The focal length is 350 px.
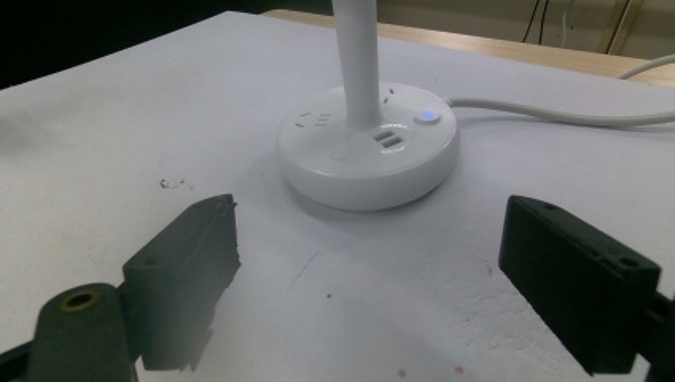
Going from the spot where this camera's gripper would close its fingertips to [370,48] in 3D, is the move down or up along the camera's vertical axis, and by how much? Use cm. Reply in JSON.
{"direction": "up", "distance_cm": 8.2}

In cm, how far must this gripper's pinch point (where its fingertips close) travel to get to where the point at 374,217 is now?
8.7

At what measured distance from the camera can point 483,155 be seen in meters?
0.229

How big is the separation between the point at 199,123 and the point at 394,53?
21.6 centimetres

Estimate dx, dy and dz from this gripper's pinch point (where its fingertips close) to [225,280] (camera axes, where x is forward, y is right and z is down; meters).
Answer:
(-0.023, -0.038, 0.017)

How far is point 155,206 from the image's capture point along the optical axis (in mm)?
228

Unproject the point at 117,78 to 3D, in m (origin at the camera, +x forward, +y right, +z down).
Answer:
(0.418, -0.268, -0.136)

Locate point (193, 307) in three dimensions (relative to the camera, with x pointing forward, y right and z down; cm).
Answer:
(7.3, -3.0, 2.5)

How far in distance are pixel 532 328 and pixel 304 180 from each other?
129 mm

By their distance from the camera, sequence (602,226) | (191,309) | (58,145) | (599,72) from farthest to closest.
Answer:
(599,72) > (58,145) > (602,226) > (191,309)

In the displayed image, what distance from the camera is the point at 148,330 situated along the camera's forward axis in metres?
0.068

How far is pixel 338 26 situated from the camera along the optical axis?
0.179m

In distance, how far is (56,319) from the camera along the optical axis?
0.057 metres

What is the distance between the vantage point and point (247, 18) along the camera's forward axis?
1.826 ft

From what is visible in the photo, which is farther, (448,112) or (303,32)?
(303,32)

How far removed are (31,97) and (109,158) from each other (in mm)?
225

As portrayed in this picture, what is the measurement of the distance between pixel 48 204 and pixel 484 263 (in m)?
0.286

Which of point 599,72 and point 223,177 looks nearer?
point 223,177

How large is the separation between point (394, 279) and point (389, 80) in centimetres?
22.1

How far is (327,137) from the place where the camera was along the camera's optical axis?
21.1 centimetres

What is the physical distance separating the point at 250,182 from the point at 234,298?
8.9 cm

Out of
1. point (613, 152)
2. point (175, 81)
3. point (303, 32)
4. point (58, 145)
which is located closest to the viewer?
point (613, 152)

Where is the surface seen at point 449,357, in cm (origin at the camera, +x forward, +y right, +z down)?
(13.7, 4.5, 6.6)

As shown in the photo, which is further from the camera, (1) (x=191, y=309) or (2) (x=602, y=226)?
(2) (x=602, y=226)

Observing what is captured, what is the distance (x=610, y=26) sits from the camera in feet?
3.625

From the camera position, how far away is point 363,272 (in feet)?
0.559

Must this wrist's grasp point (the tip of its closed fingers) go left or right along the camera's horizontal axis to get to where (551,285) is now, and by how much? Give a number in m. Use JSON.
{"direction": "right", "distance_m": 0.037}
